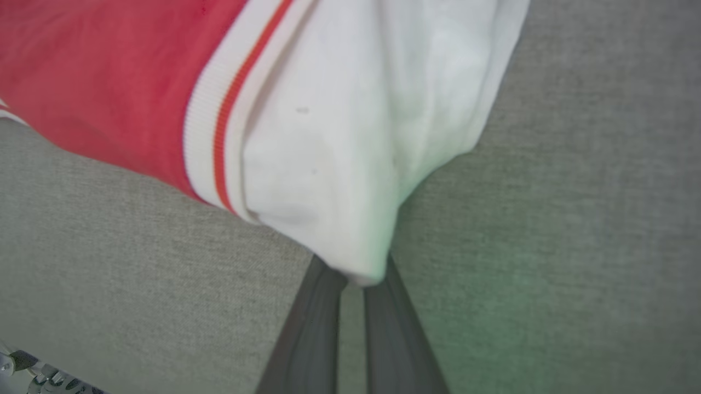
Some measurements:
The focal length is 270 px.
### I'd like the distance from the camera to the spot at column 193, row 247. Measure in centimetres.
It's about 11.1 centimetres away.

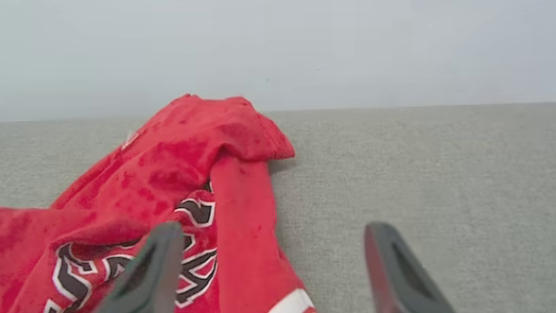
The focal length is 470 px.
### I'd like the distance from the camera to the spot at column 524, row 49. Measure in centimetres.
It's about 58.4 centimetres away.

